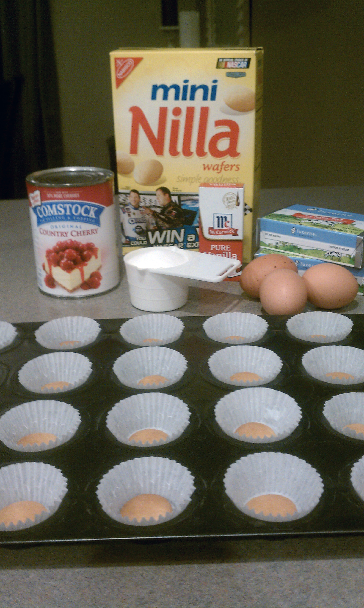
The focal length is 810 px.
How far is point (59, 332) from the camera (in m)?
0.69
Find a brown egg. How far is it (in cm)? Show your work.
Position in the image: (330, 286)
Opposite edges: (303, 278), (357, 292)
Apparent span = √((357 − 303)² + (292 − 278)²) = 56 px
Actual span ≈ 4.9 cm
Distance = focal length × actual span ÷ apparent span = 810 × 4.9 ÷ 56 = 70.9 cm
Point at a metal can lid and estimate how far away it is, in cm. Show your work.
Position in the image: (70, 177)
Opposite edges: (25, 179), (113, 174)
Apparent span = √((113 − 25)² + (179 − 174)²) = 88 px
Actual span ≈ 8.1 cm
Distance = focal length × actual span ÷ apparent span = 810 × 8.1 ÷ 88 = 74.6 cm
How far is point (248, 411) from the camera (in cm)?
59.1
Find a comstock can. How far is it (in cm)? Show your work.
Position in the image: (74, 231)
Opposite edges: (67, 166), (81, 297)
Apparent span = √((81 − 67)² + (297 − 166)²) = 132 px
Actual span ≈ 11.7 cm
Distance = focal length × actual span ÷ apparent span = 810 × 11.7 ÷ 132 = 71.8 cm
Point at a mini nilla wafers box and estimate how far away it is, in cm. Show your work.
Position in the image: (185, 138)
Opposite edges: (170, 244), (198, 48)
Apparent span = √((198 − 170)² + (244 − 48)²) = 198 px
Actual span ≈ 18.7 cm
Distance = focal length × actual span ÷ apparent span = 810 × 18.7 ÷ 198 = 76.5 cm
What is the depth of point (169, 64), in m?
0.75
